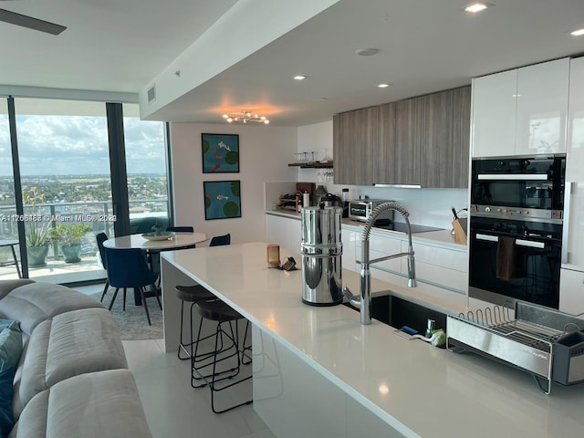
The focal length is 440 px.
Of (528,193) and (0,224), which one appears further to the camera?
(0,224)

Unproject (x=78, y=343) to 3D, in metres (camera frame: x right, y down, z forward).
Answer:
(-0.94, 0.55, 1.92)

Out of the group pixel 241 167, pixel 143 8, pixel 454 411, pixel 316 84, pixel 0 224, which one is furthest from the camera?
pixel 241 167

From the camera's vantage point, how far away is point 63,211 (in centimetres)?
600

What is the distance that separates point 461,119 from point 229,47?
85.2 inches

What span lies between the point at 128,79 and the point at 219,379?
12.0 feet

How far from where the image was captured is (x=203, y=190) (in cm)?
649

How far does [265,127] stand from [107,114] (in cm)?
229

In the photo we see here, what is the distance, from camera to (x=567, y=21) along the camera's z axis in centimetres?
225

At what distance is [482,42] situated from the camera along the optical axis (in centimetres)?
258

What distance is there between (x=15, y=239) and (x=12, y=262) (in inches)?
12.1

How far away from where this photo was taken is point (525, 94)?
3176 millimetres

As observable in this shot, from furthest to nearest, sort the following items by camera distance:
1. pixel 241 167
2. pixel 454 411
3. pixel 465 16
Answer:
pixel 241 167 > pixel 465 16 > pixel 454 411

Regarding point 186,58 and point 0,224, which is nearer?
point 186,58

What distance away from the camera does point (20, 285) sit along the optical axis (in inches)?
113

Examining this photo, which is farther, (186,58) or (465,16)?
(186,58)

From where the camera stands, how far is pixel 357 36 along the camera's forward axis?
242 centimetres

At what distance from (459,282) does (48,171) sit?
529 centimetres

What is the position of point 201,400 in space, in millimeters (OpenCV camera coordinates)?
(-629, 1256, 3035)

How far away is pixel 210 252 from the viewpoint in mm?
3469

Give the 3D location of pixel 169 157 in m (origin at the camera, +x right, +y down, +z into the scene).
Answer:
(-1.79, -0.90, 6.39)

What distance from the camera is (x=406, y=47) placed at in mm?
2670

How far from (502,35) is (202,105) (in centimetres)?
308
